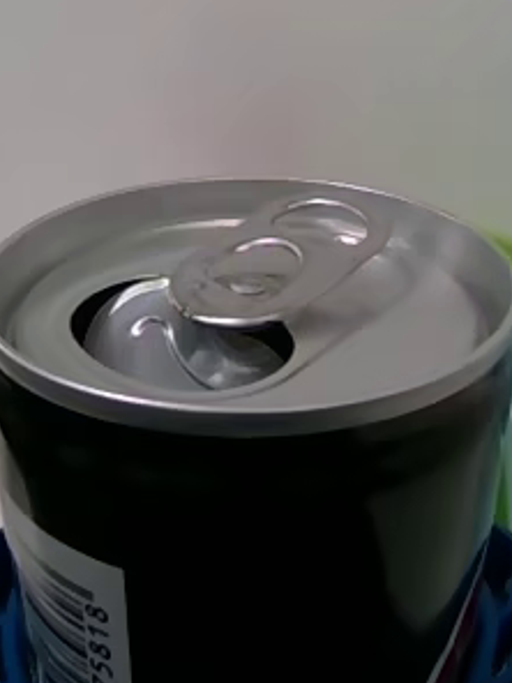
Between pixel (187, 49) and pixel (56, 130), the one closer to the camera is pixel (187, 49).
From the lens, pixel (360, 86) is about 0.505 m away.
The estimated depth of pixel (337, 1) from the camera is 0.492 m.
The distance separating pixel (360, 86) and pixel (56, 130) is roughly 0.327 m.
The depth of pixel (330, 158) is 0.543 m.
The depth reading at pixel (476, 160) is 0.473 m.
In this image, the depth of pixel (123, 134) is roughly 0.677 m.
